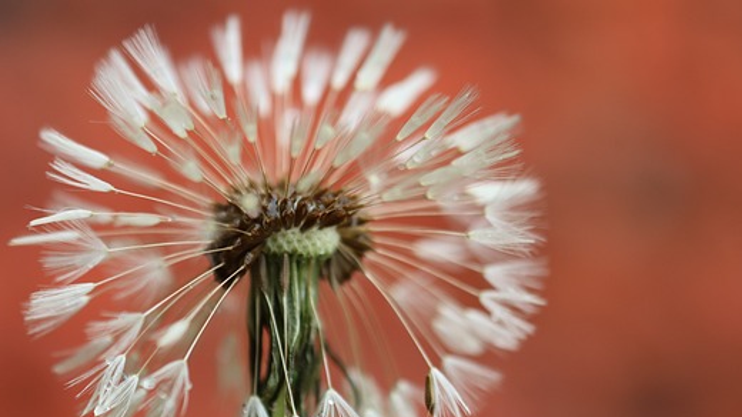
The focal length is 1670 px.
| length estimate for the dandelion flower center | 0.5 inches |
